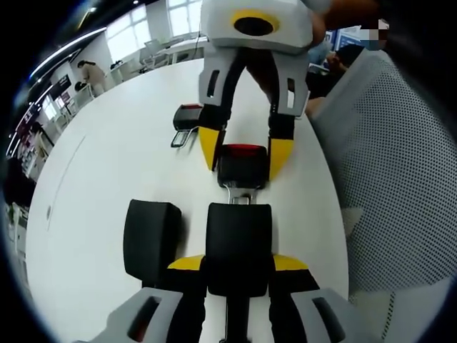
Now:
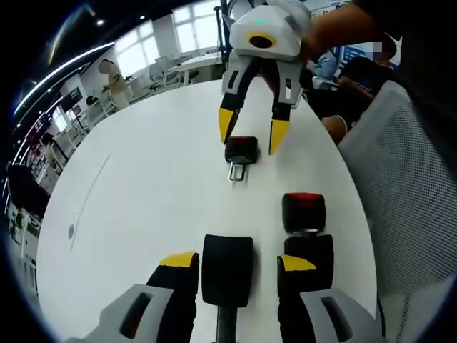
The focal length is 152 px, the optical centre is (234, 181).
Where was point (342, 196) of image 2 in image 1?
[303, 167]
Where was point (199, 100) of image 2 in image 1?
[171, 78]
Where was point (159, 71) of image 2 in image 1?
[149, 54]
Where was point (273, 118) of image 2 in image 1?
moved
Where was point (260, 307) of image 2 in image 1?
hidden
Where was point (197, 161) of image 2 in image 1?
[151, 132]
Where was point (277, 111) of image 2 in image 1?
moved
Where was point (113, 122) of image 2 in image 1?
[96, 104]
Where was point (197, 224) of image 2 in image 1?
[137, 191]
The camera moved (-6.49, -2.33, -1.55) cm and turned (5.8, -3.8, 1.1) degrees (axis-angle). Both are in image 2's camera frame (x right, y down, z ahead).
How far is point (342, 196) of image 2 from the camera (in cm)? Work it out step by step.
Same point in image 1: (303, 167)
Lens distortion: too large to triangulate
Estimated depth ~ 18.7 cm
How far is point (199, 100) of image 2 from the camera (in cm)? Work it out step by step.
Same point in image 1: (171, 78)
Lens distortion: too large to triangulate
Estimated depth ~ 41.8 cm
